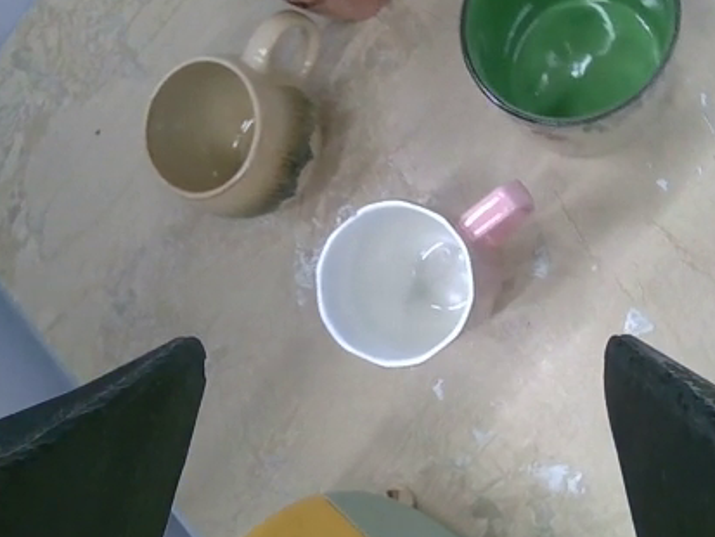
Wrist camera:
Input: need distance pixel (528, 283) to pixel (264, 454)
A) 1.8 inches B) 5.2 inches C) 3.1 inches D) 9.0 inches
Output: D
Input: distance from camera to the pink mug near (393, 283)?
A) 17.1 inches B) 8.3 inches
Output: A
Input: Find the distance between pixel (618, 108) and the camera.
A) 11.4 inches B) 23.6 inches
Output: A
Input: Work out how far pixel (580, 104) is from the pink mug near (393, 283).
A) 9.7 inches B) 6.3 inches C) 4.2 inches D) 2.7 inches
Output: B
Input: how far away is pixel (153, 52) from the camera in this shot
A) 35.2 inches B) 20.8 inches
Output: B
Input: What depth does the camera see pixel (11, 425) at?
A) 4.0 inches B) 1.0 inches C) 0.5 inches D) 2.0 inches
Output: A
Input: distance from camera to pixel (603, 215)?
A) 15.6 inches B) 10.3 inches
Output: A
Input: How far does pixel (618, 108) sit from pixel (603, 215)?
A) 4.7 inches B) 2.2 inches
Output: A
